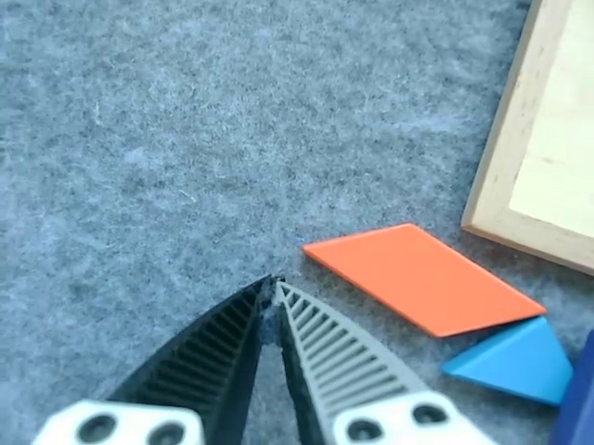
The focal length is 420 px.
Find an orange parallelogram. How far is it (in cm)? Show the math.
Position in the image: (417, 279)
Opposite edges: (401, 314), (445, 245)
Span in the image = √((445 - 401)² + (314 - 245)²) = 82 px
True span ≈ 2.4 cm
Depth = focal length × true span / span in the image = 420 × 2.4 / 82 = 12.3 cm
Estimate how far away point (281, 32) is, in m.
0.138
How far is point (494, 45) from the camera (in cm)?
13.9
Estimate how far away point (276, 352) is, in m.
0.129
